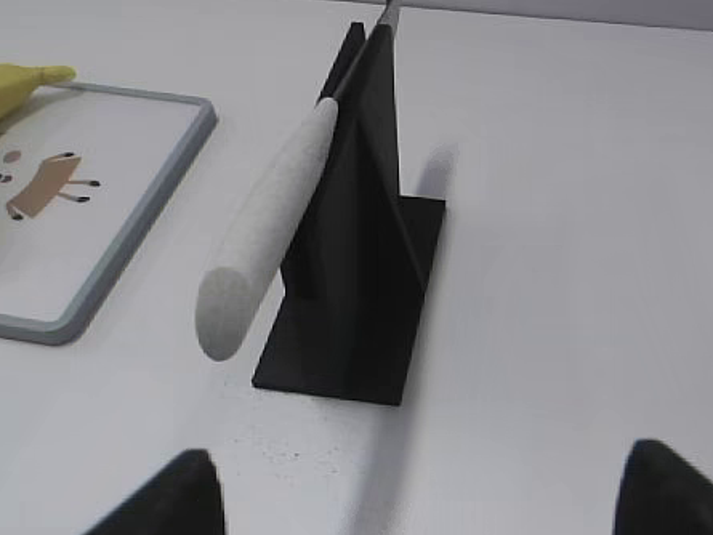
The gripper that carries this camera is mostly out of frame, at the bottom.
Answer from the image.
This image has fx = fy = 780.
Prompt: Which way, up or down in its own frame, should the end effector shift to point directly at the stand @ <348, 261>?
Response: down

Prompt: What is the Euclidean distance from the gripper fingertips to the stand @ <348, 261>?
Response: 0.266 m

